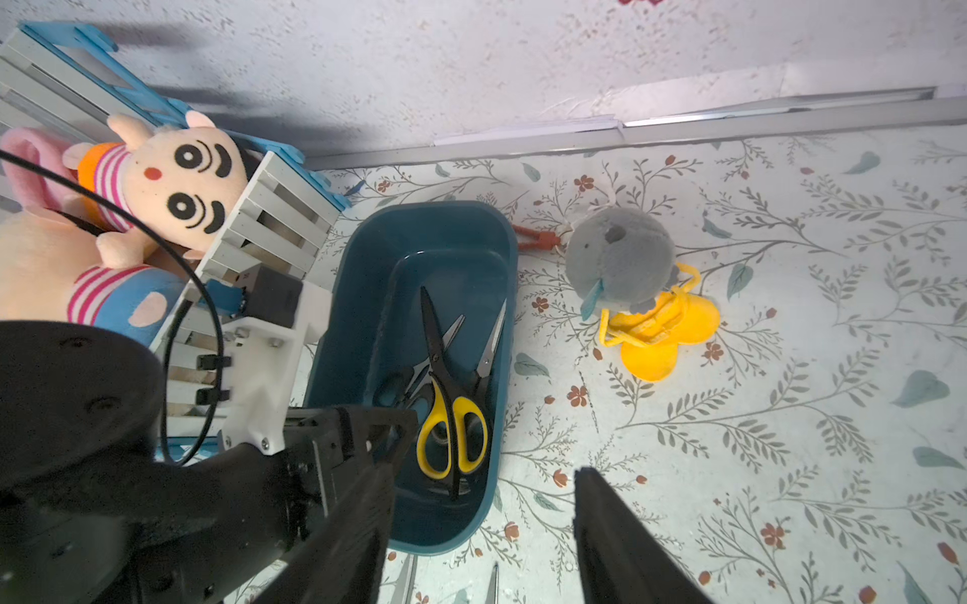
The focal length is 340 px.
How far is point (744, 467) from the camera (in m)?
0.236
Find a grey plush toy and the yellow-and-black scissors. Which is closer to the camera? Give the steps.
Grey plush toy: at (619, 258), depth ≈ 23.2 cm
Yellow-and-black scissors: at (455, 399), depth ≈ 28.5 cm
Depths: 23.2 < 28.5
Closer: grey plush toy
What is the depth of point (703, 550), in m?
0.228
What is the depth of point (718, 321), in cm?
26.4
